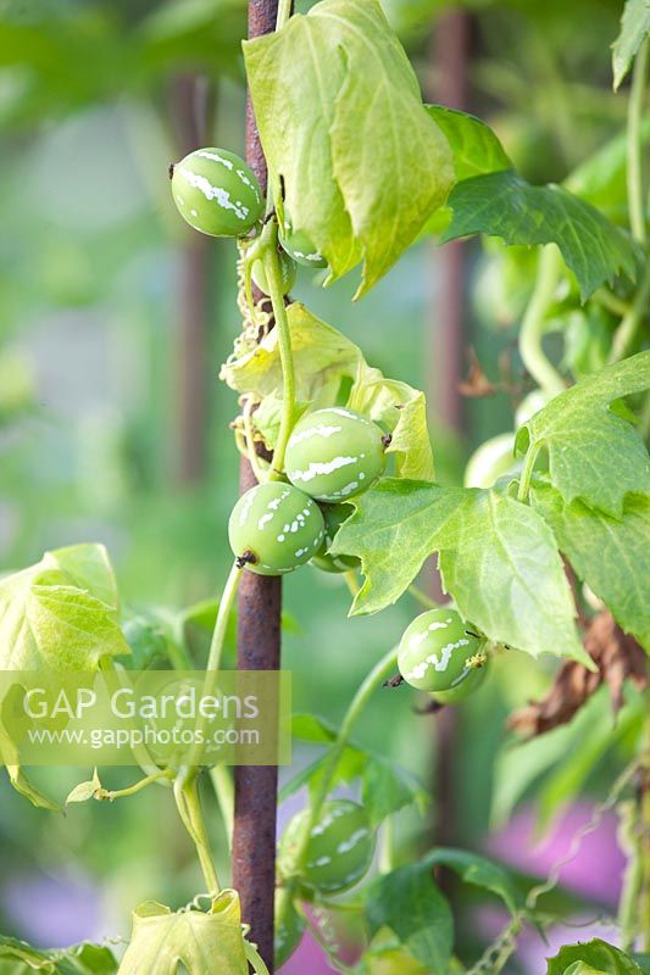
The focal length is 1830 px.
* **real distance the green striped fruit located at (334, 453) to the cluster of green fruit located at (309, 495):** 1.4 cm.
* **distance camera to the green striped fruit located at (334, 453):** 39.5 cm.
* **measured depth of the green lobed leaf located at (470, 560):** 39.0 cm.
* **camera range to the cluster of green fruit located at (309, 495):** 40.4 cm.
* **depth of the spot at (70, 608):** 42.6 cm.
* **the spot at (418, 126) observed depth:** 37.7 cm.
